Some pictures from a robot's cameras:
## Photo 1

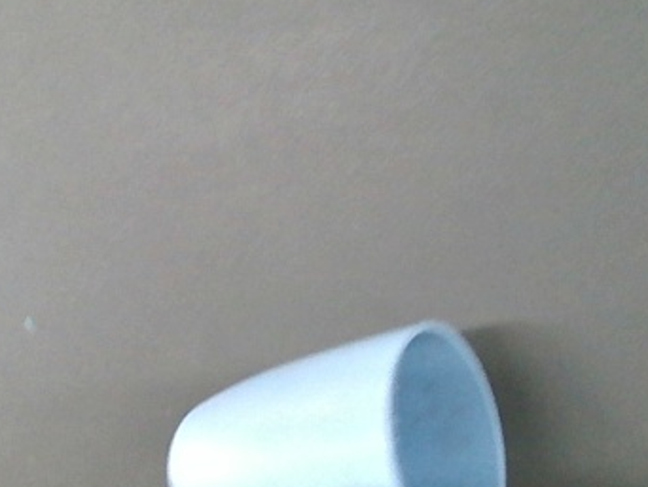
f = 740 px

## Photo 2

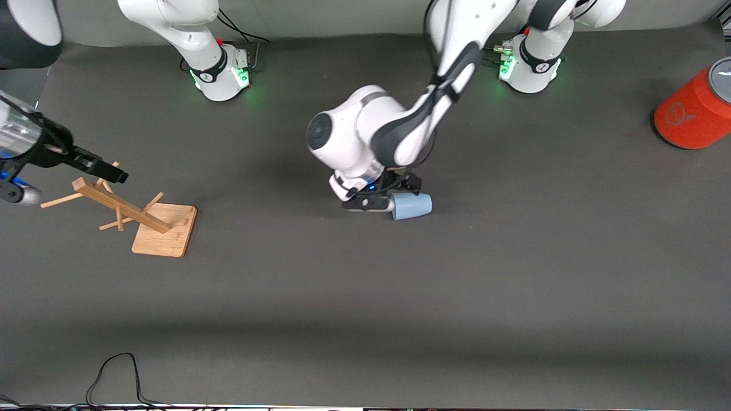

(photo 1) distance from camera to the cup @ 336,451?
209 millimeters.
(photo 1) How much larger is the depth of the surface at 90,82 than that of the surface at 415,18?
68 millimeters.
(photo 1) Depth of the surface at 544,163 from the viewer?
248 millimeters.
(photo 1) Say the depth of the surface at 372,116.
273 millimeters.
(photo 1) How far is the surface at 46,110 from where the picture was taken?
344 millimeters.
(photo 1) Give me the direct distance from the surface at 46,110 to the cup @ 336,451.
226 millimeters.
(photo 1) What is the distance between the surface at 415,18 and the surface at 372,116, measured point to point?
36 millimeters.
